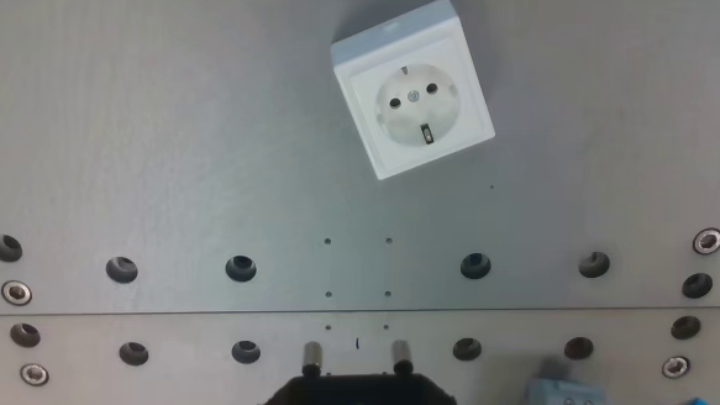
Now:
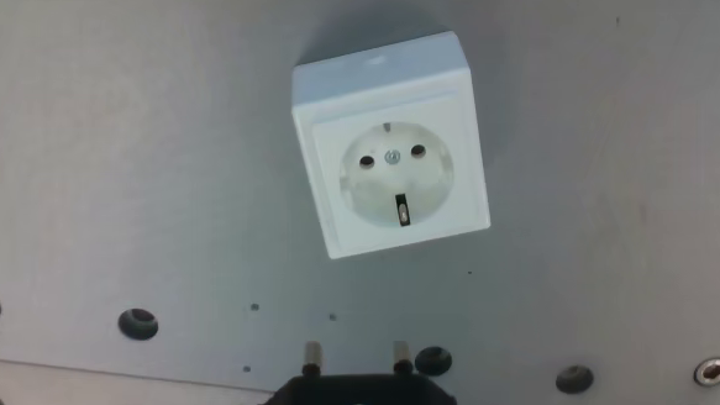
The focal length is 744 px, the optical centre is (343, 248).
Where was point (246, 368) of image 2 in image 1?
[328, 294]
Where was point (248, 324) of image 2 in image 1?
[325, 255]
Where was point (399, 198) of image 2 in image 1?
[423, 126]
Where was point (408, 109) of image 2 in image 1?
[417, 53]
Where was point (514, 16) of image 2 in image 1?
out of view
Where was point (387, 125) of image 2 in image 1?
[404, 68]
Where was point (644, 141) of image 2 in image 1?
[610, 56]
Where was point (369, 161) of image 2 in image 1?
[397, 102]
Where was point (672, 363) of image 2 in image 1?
[672, 238]
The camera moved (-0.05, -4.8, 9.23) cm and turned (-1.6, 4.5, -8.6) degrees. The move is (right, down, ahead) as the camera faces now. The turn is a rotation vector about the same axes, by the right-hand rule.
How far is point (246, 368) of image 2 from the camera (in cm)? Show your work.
In image 1: (328, 294)
Lens distortion: small
With the camera's turn undone = (328, 294) rotated by (1.6, -4.5, 8.6) degrees = (264, 266)
Parallax in y = 266 - 368 = -102 px
Pixels from centre = 266 - 248 = 18 px
Depth = (focal length × move down - pixels from centre × move ahead) / parallax = (744 × (-4.8) - 18 × 9.23) / (-102) = (-3571.2 - 166.14) / (-102) = -3737.34 / (-102) = 36.6 cm
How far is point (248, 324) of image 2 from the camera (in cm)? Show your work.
In image 1: (325, 255)
Lens distortion: small
With the camera's turn undone = (325, 255) rotated by (1.6, -4.5, 8.6) degrees = (267, 227)
Parallax in y = 227 - 324 = -97 px
Pixels from centre = 227 - 248 = -21 px
Depth = (focal length × move down - pixels from centre × move ahead) / parallax = (744 × (-4.8) - (-21) × 9.23) / (-97) = (-3571.2 - (-193.83)) / (-97) = -3377.37 / (-97) = 34.8 cm
